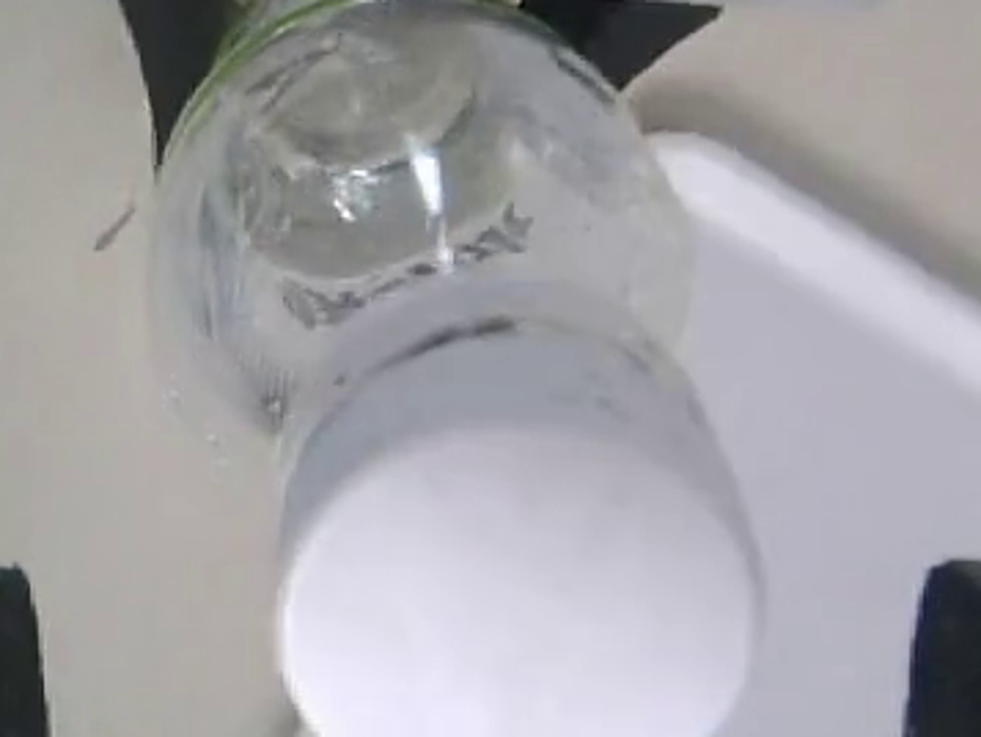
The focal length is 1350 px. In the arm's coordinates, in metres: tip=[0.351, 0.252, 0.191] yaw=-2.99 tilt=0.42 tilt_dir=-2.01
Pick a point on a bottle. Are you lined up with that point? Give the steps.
Bottle: at (424, 232)
Going straight down, the gripper lands at: (482, 670)
Offset right in the picture ≈ 0.002 m
Offset up in the picture ≈ 0.040 m
Picture right, in the arm's axes = (cos(yaw), sin(yaw)) = (cos(-2.99), sin(-2.99)) = (-0.989, -0.151)
Picture up, in the arm's axes = (-sin(yaw), cos(yaw)) = (0.151, -0.989)
Move = offset right × picture right + offset up × picture up = 0.002 × (-0.989, -0.151) + 0.040 × (0.151, -0.989) = (0.004, -0.040) m
Target = tip + move = (0.351, 0.252) + (0.004, -0.040) = (0.355, 0.212) m
Distance to move = √(0.004² + (-0.040)²) = 0.040 m
Lined up (within 0.02 m)? 0.040 ≥ 0.02, so no
